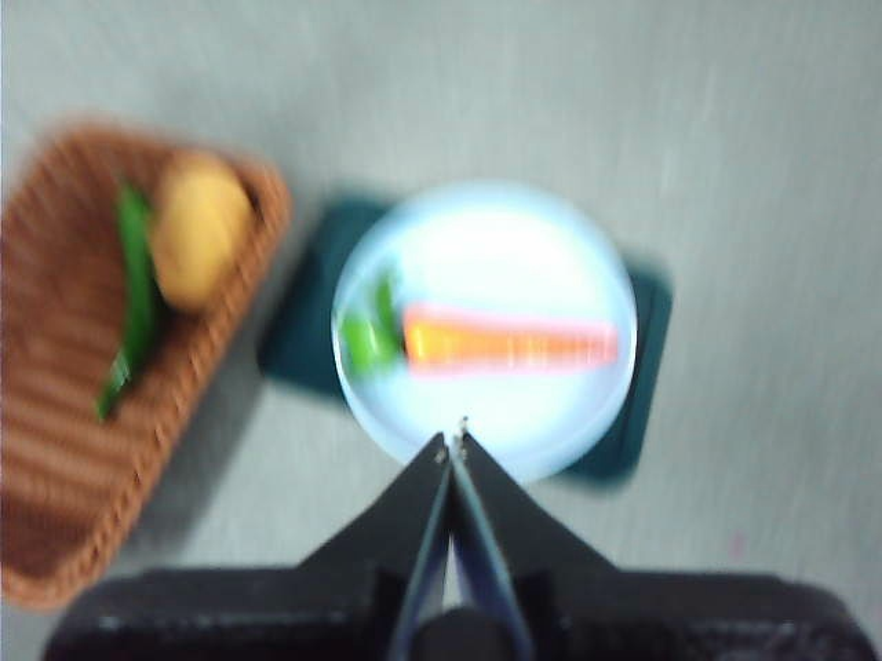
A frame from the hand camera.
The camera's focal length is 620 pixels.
> Quick question, how long is the carrot? Give it in millimeters.
Around 138 mm.
> What's the distance to the brown wicker basket from the camera position? Give it in millimeters.
Around 405 mm.
